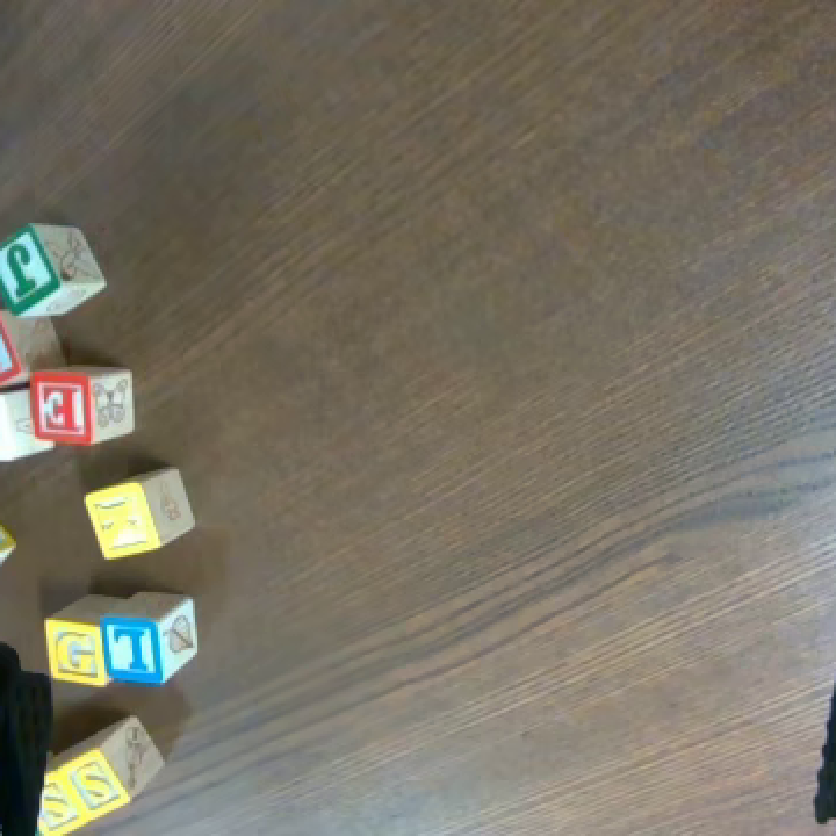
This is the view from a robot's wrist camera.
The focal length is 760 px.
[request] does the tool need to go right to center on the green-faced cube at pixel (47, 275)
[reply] no
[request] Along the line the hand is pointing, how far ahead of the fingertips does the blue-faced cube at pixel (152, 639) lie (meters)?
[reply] approximately 0.190 m
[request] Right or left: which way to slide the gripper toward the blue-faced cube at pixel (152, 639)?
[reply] left
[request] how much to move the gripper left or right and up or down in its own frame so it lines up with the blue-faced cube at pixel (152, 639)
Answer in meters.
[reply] left 0.111 m, then down 0.157 m
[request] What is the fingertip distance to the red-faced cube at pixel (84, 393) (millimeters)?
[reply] approximately 267 mm
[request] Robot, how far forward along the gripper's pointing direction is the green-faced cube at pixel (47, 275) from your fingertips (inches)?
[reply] approximately 9.4 in
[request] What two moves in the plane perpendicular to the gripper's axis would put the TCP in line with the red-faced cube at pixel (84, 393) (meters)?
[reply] left 0.136 m, then down 0.053 m
